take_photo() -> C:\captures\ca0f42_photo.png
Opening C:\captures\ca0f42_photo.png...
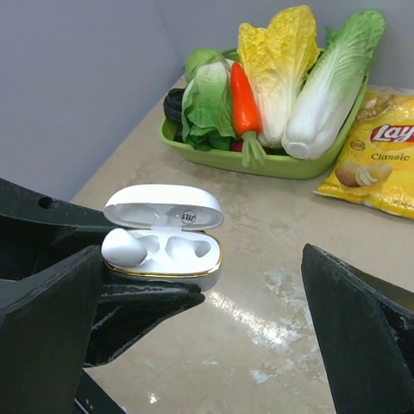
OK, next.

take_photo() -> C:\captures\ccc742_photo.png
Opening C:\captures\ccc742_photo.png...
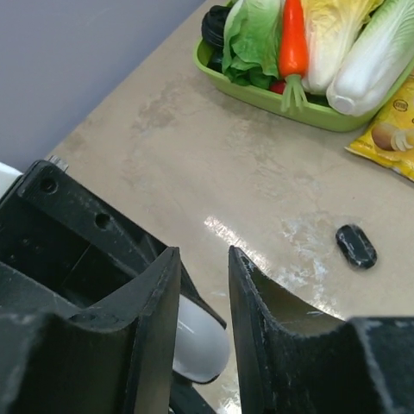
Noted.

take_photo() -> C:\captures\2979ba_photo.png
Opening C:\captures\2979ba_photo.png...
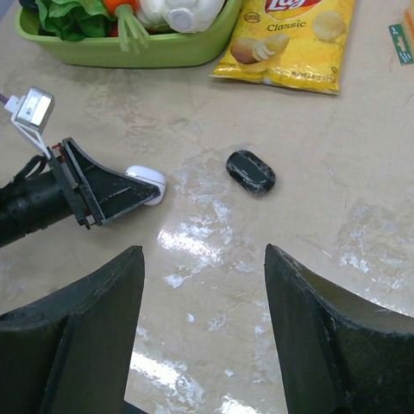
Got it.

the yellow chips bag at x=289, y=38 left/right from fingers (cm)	11.2 right
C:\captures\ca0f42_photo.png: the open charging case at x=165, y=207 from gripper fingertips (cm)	2.6
